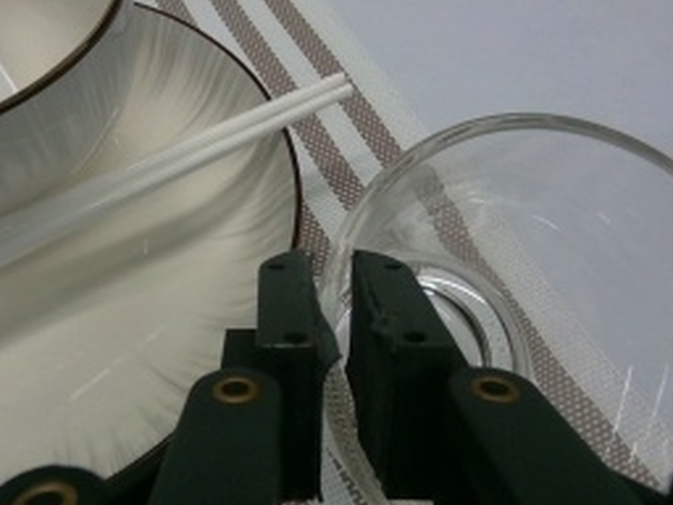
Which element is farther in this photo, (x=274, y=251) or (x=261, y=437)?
(x=274, y=251)

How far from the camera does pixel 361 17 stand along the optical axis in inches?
10.27

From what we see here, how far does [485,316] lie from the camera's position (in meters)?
0.19

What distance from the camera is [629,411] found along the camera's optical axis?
0.18 metres

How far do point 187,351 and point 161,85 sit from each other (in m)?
0.10

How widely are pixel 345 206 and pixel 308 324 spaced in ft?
0.41

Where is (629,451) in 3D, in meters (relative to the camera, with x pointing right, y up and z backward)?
(0.085, -0.058, -0.174)

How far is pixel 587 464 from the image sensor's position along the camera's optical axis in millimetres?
60

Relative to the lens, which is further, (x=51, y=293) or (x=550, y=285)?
(x=550, y=285)

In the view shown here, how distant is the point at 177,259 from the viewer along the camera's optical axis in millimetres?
181

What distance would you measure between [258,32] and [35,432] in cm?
18.3

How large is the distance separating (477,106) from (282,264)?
15.8 cm

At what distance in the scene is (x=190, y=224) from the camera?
0.19m

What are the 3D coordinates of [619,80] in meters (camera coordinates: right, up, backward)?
(0.122, 0.075, -0.261)

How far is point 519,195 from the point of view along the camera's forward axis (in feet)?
0.68

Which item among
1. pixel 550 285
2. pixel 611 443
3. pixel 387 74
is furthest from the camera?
pixel 387 74

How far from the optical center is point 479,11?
27.4cm
